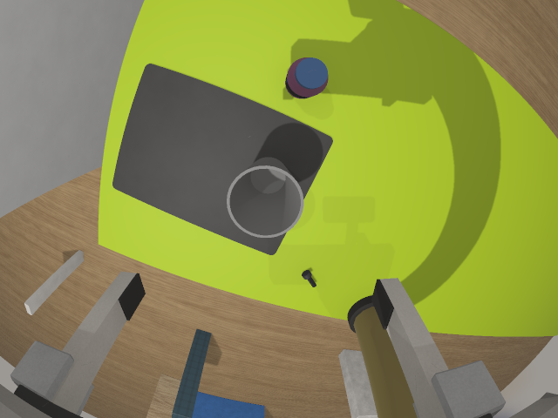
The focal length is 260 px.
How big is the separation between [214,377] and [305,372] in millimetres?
701

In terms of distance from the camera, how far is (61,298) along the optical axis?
144.0 cm

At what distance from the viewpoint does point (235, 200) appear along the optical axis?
0.925ft

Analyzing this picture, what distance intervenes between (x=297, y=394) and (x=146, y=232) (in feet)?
6.806

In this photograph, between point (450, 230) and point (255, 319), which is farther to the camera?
point (255, 319)

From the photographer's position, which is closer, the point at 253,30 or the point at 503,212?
the point at 253,30

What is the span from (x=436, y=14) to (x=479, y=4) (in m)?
0.336

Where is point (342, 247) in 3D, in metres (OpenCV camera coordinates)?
(0.100, 0.061, 0.406)

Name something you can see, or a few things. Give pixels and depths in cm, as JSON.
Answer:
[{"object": "bottle", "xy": [307, 77], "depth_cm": 22.1}, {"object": "cup", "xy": [265, 199], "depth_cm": 34.7}, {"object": "bolt", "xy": [308, 276], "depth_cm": 40.7}]

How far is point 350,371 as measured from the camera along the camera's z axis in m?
1.389

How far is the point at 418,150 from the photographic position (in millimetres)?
347

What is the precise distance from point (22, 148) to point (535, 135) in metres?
1.033

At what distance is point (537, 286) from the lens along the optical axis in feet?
1.564

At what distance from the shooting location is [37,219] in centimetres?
119.9

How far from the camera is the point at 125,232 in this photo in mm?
394

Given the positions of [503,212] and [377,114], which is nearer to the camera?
[377,114]

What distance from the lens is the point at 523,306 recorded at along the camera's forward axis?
50.2 centimetres

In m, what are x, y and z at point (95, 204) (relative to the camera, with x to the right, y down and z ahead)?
(-0.974, -0.025, 1.167)
